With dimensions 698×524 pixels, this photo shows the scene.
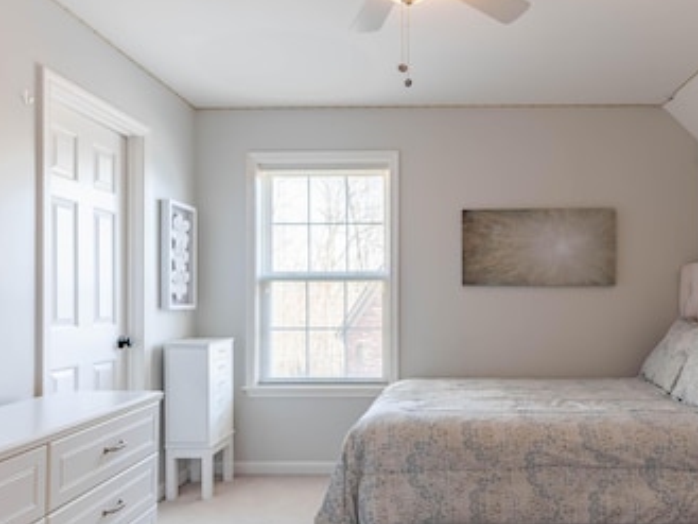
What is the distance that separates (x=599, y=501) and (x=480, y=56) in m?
2.36

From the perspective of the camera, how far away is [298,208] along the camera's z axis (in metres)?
4.21

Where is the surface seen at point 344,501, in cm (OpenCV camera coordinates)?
(0, 100, 229)

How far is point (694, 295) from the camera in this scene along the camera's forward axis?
3.14 meters

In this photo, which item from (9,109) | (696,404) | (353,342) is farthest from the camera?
(353,342)

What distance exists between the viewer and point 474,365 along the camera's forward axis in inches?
146

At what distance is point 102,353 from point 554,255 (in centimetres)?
274

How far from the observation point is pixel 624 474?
2.03m

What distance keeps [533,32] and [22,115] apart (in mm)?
2298

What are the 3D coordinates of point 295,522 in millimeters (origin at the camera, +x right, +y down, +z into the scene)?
(-262, 1412, 3023)

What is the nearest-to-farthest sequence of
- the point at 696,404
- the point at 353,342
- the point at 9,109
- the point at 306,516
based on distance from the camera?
the point at 696,404 < the point at 9,109 < the point at 306,516 < the point at 353,342

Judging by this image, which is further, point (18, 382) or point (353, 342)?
point (353, 342)

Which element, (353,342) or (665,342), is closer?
(665,342)

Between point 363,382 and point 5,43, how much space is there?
2559 mm

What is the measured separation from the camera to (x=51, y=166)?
296 centimetres

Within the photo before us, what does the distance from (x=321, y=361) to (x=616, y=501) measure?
241 centimetres

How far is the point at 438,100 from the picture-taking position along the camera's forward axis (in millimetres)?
3797

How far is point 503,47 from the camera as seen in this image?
2960 millimetres

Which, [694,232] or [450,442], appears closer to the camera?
[450,442]

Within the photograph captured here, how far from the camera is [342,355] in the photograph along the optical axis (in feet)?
13.2

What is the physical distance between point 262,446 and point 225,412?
379mm

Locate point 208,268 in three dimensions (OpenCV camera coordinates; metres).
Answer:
(-0.91, 0.07, 4.19)

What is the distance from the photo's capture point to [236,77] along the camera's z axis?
3687mm
